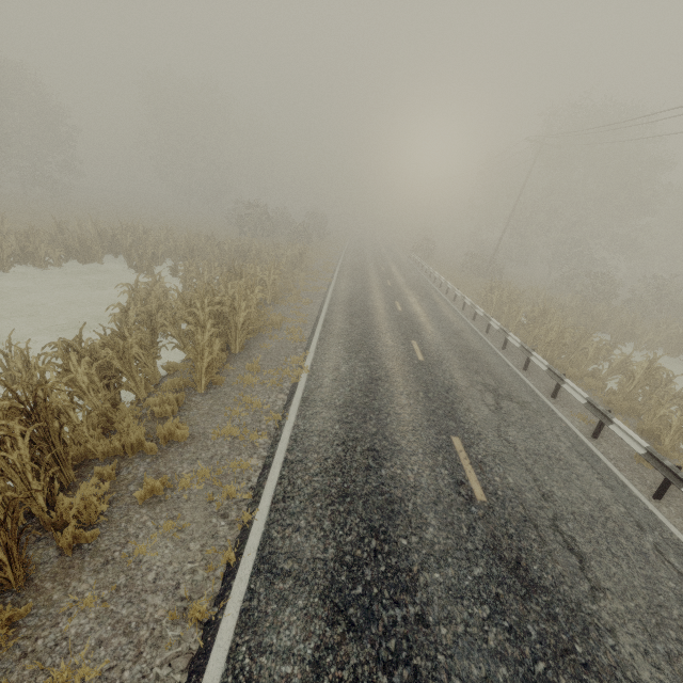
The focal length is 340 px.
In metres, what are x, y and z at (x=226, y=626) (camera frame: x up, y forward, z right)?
(-3.14, 3.76, -1.26)

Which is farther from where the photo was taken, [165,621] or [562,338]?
[562,338]

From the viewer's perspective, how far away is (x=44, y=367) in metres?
6.05

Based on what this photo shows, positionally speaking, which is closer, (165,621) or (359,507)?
(165,621)

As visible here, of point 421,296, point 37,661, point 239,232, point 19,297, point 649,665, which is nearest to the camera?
point 37,661

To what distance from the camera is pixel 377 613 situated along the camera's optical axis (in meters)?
4.04

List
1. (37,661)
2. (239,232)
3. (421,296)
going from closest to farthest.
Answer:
(37,661)
(421,296)
(239,232)

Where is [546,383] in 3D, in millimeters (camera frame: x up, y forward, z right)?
(-1473, 11930, 7176)

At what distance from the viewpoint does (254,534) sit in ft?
15.8

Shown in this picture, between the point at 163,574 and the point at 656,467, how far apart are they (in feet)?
29.5

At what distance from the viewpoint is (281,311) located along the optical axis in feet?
48.5

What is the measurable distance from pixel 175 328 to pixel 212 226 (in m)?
30.0

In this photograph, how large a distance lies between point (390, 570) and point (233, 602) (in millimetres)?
1988

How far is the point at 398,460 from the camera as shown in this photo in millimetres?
6570

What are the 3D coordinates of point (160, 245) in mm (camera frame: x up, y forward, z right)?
(5375, 19219, -10180)

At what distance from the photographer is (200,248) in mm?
21797

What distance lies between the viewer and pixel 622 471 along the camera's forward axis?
779cm

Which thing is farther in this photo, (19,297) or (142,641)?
(19,297)

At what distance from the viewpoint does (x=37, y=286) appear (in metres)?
14.9
